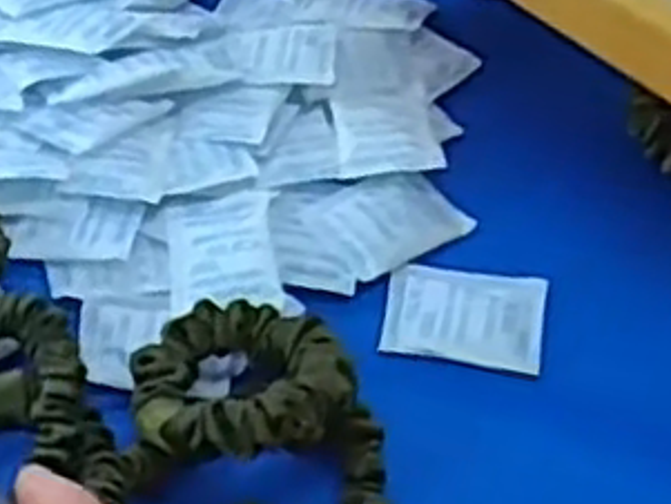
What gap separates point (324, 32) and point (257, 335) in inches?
5.53

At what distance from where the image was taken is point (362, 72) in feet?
1.540

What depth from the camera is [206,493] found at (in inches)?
14.74

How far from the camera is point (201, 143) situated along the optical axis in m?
0.440

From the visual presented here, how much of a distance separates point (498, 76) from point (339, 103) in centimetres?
6.0

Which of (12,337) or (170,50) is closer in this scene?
(12,337)

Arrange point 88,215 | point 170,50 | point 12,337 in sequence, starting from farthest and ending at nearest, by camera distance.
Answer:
point 170,50, point 88,215, point 12,337

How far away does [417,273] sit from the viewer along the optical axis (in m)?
0.421

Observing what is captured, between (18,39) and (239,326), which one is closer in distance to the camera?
(239,326)

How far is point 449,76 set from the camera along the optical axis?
0.479 metres

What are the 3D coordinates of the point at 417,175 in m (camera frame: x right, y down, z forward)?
(0.026, -0.025, 0.443)

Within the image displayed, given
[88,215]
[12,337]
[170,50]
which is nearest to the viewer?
[12,337]

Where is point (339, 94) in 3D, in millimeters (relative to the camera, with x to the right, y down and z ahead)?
(1, -53, 461)

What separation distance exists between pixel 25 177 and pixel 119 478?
0.118m

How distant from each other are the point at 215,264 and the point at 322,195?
0.045 m

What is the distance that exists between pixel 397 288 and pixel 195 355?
7.3 cm

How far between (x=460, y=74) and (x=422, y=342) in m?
0.119

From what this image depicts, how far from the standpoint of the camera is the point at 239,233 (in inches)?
16.37

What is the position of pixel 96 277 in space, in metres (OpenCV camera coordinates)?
(-0.072, 0.008, 0.408)

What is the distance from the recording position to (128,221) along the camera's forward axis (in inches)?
16.50

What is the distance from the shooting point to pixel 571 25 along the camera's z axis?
44.0cm

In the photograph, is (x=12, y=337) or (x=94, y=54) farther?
(x=94, y=54)

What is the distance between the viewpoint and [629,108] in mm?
453
